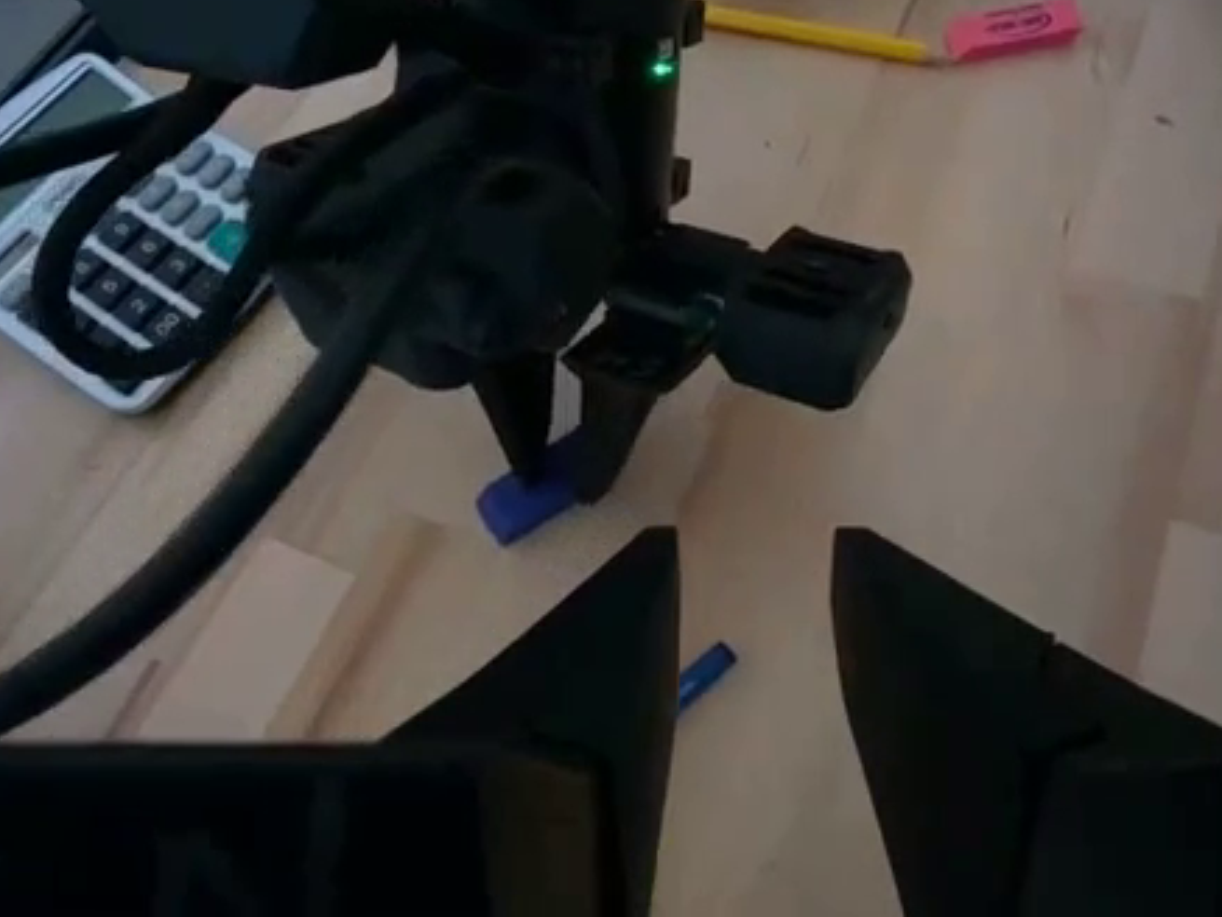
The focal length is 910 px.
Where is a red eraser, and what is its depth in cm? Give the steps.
Location: (988, 34)
Endpoints: (945, 42), (1080, 17)
Apparent span = √((1080 - 945)² + (42 - 17)²) = 137 px
True span ≈ 5.2 cm
Depth = focal length × true span / apparent span = 910 × 5.2 / 137 = 34.5 cm
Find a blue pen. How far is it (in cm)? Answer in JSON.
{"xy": [714, 663], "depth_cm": 26.2}
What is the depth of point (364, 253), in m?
0.190
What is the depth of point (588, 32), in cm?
20.6
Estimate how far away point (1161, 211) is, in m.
0.312
